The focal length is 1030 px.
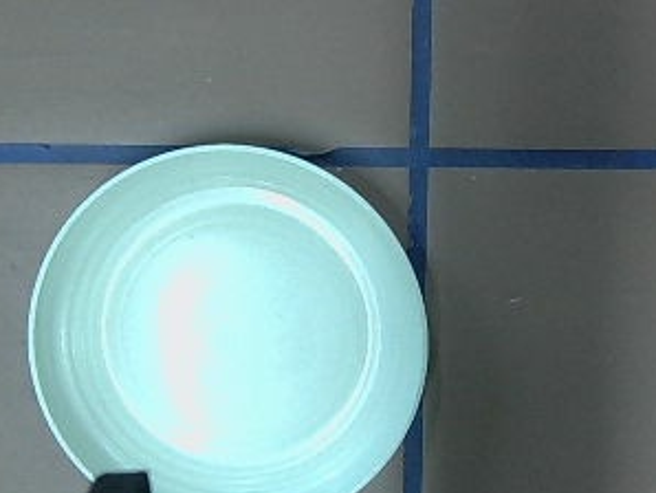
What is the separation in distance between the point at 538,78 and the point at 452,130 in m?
0.050

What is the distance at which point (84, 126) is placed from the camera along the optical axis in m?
0.524

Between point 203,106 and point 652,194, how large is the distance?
23.2 cm

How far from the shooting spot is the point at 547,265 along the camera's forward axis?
1.719ft

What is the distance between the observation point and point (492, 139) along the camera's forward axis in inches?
20.33

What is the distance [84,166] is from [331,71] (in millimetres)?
133

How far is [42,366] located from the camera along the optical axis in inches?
20.40

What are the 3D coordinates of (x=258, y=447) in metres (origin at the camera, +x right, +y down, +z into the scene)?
(-0.036, 0.104, 0.536)

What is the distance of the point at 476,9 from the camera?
0.508 metres

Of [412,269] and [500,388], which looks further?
[500,388]

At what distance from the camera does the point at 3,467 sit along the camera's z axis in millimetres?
550

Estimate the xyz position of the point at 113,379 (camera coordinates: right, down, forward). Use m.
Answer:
(-0.109, 0.068, 0.532)

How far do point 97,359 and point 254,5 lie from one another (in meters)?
0.195

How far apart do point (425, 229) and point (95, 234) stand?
0.539 feet

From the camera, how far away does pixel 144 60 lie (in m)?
0.518

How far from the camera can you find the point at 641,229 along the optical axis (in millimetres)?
519

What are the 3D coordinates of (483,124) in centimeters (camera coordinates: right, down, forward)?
(7.8, -6.2, 51.6)

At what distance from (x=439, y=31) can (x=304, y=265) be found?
0.442ft

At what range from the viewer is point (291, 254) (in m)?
0.522

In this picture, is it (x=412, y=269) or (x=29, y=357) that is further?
(x=29, y=357)
